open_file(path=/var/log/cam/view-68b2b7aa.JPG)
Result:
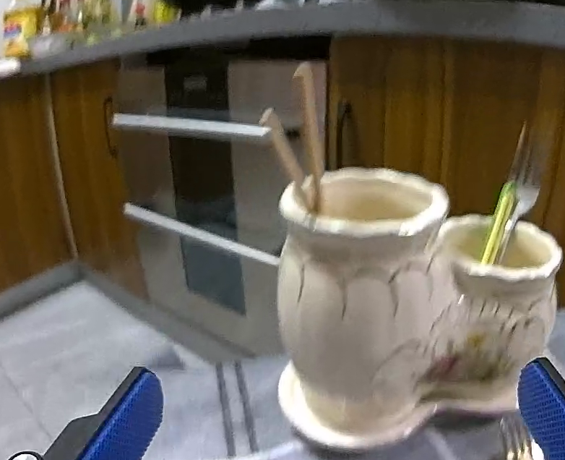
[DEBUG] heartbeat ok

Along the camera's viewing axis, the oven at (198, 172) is 33.5 inches out.
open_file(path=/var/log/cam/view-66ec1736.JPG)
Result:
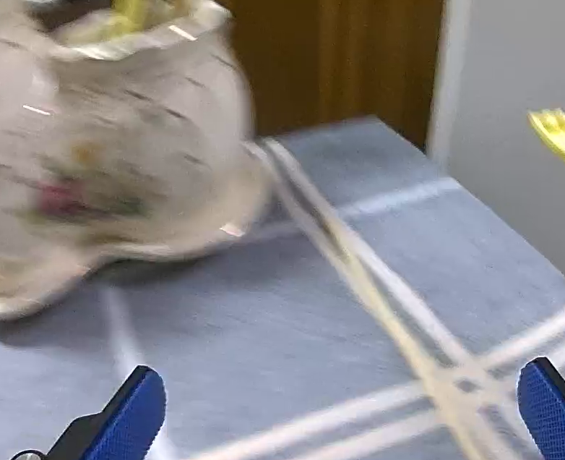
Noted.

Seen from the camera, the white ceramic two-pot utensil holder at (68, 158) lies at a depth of 6.4 inches.
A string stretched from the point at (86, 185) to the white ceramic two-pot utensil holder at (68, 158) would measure 0.6 inches.
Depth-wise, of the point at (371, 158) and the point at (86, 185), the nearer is the point at (86, 185).
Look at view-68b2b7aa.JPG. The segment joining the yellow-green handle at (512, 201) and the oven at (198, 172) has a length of 26.4 inches.
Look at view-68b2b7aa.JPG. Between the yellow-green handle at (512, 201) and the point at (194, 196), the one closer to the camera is the yellow-green handle at (512, 201).
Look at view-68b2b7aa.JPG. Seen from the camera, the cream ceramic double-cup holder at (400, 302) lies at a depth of 7.8 inches.
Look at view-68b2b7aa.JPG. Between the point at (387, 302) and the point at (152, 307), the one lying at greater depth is the point at (152, 307).
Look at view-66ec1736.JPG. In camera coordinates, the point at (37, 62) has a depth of 6.0 inches.
